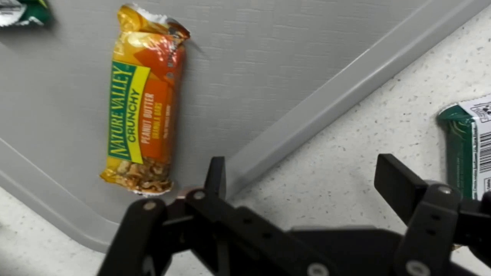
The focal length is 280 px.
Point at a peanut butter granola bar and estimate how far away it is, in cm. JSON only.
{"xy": [144, 103], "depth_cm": 17.6}
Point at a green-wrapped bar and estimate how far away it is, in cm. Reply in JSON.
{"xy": [466, 147], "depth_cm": 19.9}
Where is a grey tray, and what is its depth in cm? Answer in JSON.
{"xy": [245, 69], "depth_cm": 19.4}
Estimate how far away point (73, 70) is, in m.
0.193
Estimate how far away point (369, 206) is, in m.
0.239
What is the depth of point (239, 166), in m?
0.212
